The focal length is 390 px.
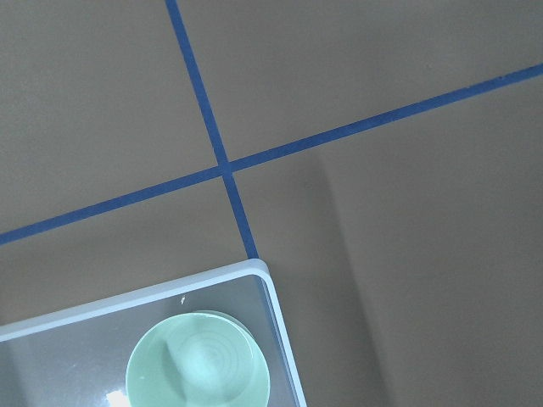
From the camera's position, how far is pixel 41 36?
36.2 cm

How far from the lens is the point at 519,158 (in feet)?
1.183

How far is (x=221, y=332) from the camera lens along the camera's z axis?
1.210ft

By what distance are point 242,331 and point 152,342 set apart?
85 mm

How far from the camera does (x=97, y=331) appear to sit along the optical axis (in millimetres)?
371

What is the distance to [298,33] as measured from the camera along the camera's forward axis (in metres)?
0.358

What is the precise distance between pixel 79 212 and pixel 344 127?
0.258 meters

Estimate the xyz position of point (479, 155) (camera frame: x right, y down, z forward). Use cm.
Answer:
(19.0, -4.6, 36.1)

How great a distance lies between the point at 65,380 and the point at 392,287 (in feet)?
1.052

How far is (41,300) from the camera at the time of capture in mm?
371

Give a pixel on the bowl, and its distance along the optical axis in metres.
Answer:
[199,365], 0.370 metres

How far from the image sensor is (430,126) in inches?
14.20

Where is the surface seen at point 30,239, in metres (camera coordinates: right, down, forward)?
(-0.227, 0.032, 0.369)

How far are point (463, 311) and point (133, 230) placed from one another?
1.038 ft

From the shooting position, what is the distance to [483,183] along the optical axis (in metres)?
0.362
